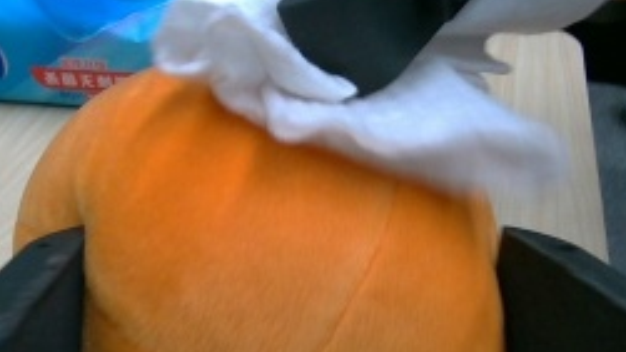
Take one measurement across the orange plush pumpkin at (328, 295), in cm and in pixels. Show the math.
Actual size ≈ 6.2 cm
Edges: (88, 295), (497, 295)
Size in the image = 497 - 88 = 409 px
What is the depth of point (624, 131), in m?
1.320
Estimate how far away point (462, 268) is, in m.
0.085
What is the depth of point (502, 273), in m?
0.089
